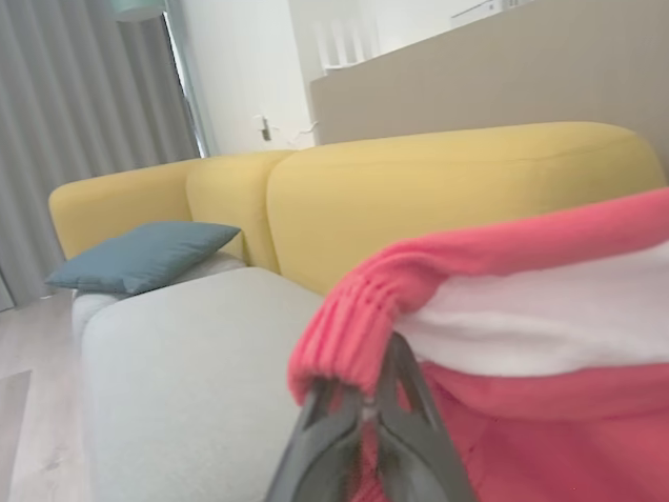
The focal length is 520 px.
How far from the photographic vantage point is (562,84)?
94.7cm

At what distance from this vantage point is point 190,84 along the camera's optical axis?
134.37 inches

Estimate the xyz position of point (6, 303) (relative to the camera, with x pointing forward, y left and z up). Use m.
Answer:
(3.278, 2.039, -0.332)

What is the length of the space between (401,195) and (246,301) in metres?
0.513

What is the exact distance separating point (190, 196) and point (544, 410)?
105.34 inches

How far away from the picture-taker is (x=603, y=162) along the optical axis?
69.7 centimetres

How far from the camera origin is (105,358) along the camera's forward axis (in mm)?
1100

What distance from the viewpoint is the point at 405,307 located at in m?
0.098

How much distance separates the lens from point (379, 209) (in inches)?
40.12

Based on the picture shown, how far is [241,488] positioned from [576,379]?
0.575m

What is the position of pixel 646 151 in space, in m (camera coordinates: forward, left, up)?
(0.741, -0.459, 0.148)

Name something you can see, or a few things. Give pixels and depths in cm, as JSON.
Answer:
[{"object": "yellow sofa", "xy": [451, 185], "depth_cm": 81.7}, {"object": "blue cushion", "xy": [147, 253], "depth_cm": 167.1}]

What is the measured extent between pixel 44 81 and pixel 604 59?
3320 mm

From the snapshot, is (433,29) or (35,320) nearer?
(433,29)

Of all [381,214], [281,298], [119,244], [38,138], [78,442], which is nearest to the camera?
[381,214]

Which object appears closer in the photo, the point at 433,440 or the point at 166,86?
the point at 433,440

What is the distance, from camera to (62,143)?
10.960 feet

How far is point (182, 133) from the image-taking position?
3.637m
